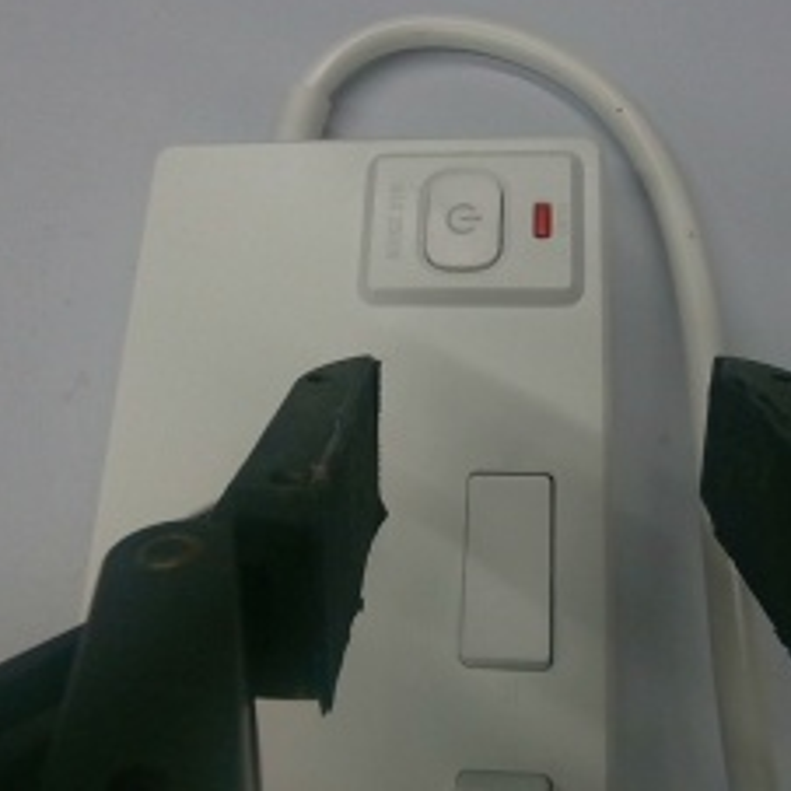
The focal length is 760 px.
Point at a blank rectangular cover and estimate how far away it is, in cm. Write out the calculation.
Position in the image: (509, 568)
Opposite edges: (504, 666), (512, 473)
Span in the image = sqrt((512 - 504)**2 + (666 - 473)**2) = 193 px
Physical span ~ 2.9 cm
Depth = focal length * physical span / span in the image = 760 * 2.9 / 193 = 11.4 cm
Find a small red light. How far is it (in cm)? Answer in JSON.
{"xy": [540, 218], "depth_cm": 13.0}
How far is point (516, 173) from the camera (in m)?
0.132
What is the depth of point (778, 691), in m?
0.131
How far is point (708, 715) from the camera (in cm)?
13.1
